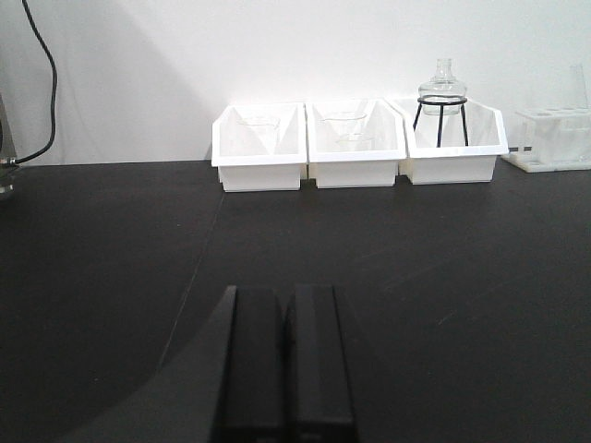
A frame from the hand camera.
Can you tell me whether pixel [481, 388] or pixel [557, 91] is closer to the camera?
Pixel [481, 388].
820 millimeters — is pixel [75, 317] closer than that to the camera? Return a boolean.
True
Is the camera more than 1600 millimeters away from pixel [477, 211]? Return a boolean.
False
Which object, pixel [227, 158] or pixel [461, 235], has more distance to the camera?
Pixel [227, 158].
